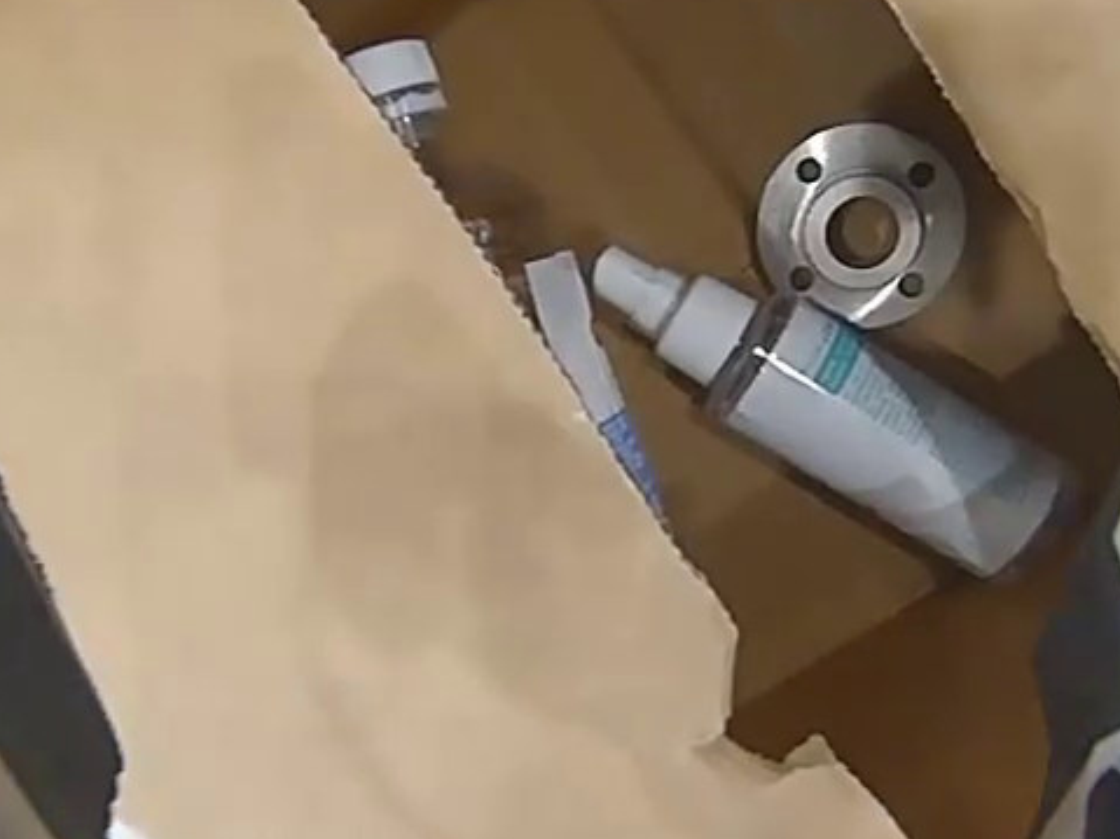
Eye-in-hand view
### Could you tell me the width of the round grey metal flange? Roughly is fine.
Edge to edge, the round grey metal flange spans 0.06 meters.

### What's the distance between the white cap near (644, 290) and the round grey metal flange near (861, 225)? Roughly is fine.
In the real scene, the white cap and the round grey metal flange are separated by 0.06 meters, point to point.

